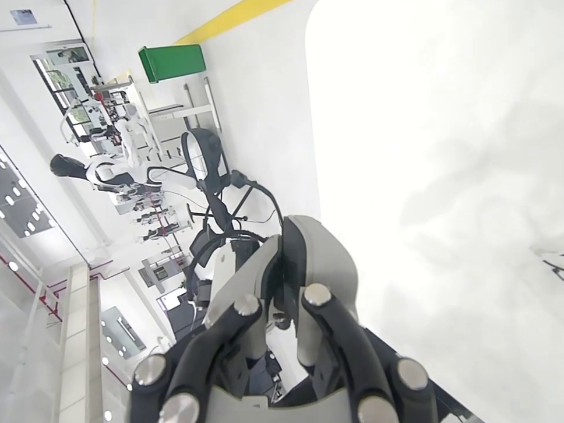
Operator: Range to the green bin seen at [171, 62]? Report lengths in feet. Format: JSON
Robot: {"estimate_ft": 7}
